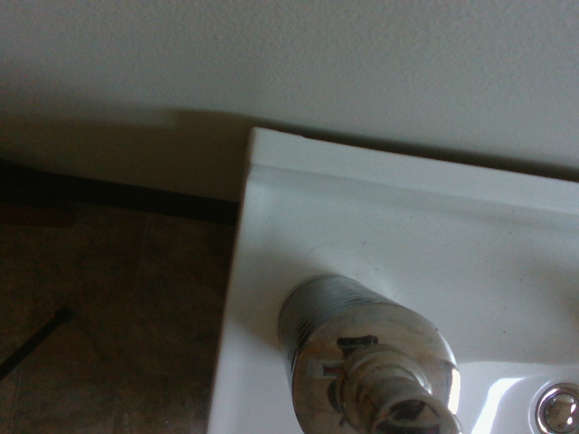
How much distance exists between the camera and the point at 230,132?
1.149 ft

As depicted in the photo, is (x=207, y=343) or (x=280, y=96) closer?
(x=280, y=96)

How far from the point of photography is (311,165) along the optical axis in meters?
0.281

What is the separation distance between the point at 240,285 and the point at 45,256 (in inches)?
35.00

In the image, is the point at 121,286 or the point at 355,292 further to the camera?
the point at 121,286

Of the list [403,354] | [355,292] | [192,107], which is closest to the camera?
[403,354]

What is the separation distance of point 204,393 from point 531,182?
3.153 ft

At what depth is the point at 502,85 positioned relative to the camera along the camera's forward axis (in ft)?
0.649

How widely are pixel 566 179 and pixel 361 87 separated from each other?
17.6 cm

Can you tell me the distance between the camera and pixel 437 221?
0.341 metres

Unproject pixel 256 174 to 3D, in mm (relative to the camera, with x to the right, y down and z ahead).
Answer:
(-20, -22, 313)

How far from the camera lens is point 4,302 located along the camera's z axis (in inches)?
43.02

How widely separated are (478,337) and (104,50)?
10.55 inches

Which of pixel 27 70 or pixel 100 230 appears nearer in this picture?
pixel 27 70

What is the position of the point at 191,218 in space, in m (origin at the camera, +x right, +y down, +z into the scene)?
(-0.202, 0.013, 1.115)

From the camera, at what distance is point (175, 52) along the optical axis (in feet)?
0.716

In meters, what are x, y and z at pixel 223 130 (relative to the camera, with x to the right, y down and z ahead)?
(-0.043, -0.052, 0.348)

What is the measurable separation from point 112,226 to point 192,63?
93.4cm

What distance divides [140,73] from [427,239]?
0.637 feet

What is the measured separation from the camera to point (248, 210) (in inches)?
13.18

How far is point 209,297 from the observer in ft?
3.654

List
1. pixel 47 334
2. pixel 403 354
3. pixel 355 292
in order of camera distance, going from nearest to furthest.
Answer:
1. pixel 403 354
2. pixel 355 292
3. pixel 47 334

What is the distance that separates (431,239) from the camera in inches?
13.43
